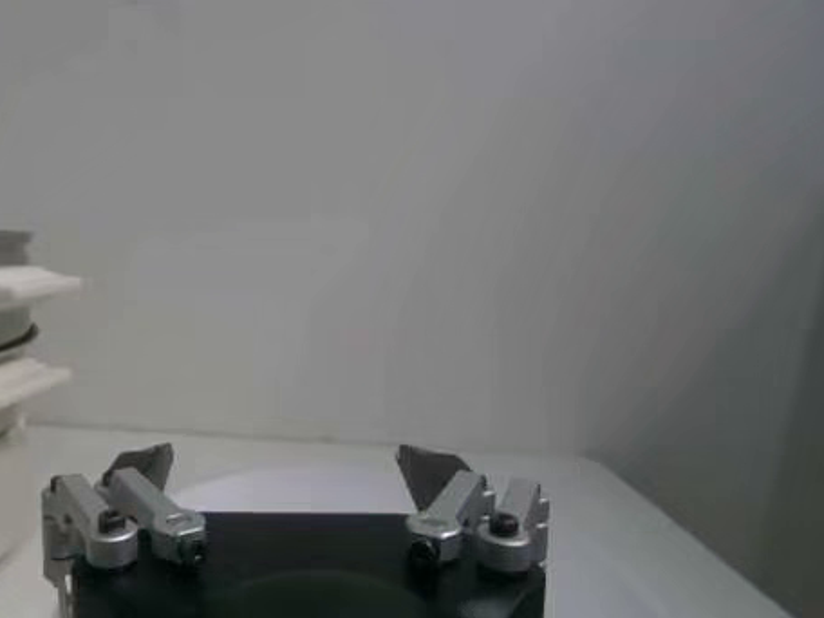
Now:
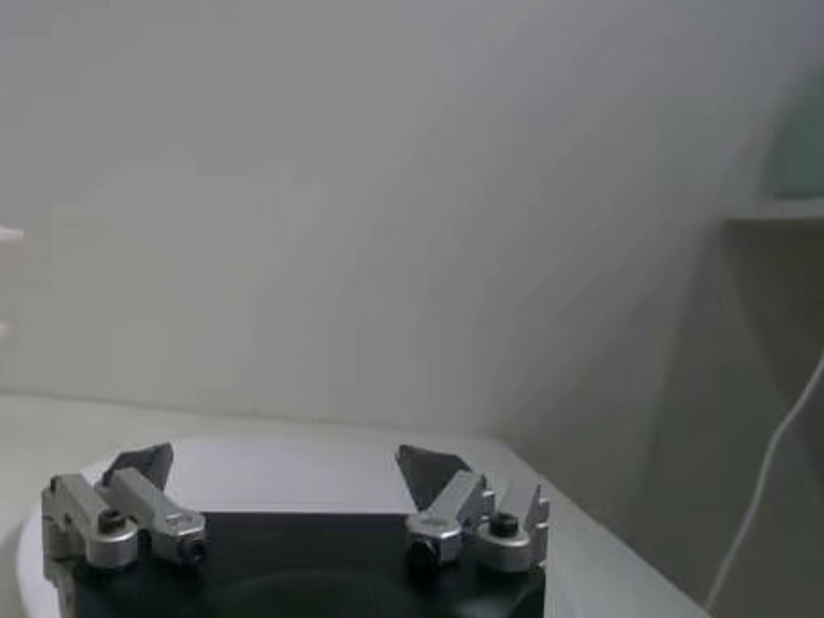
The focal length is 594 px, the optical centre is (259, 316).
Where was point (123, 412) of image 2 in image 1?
[195, 446]
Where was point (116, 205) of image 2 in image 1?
[179, 243]
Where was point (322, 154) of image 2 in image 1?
[379, 178]
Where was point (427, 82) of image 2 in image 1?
[484, 95]
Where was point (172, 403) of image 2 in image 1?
[243, 435]
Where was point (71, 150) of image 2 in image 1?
[135, 195]
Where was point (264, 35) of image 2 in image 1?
[313, 66]
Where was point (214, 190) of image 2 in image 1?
[272, 222]
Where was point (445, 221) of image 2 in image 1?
[514, 236]
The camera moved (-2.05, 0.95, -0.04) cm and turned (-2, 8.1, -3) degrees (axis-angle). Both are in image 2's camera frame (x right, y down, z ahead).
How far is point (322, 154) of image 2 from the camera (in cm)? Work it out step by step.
In image 1: (379, 178)
Lens distortion: small
With the camera's turn undone = (379, 178) rotated by (2, -8.1, 3) degrees = (302, 163)
Disparity in x = 302 - 322 = -20 px
Pixels from centre = 302 - 259 = 43 px
Depth = (focal length × move right - pixels from centre × move ahead) / disparity = (594 × (-2.05) - 43 × (-0.04)) / (-20) = (-1217.7 - (-1.72)) / (-20) = -1215.98 / (-20) = 60.8 cm
